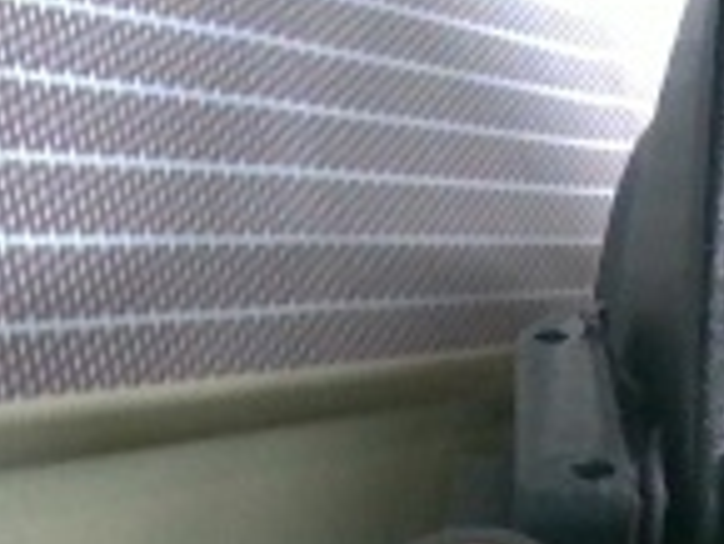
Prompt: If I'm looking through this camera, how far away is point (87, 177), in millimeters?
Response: 174 mm.

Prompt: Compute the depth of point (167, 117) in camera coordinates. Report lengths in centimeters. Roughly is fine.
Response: 19 cm.

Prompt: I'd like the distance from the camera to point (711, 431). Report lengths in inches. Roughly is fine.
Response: 3 in.

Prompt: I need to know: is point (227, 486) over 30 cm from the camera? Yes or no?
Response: No.

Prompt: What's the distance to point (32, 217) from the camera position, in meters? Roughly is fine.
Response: 0.17 m.

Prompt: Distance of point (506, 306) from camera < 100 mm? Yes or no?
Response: No.

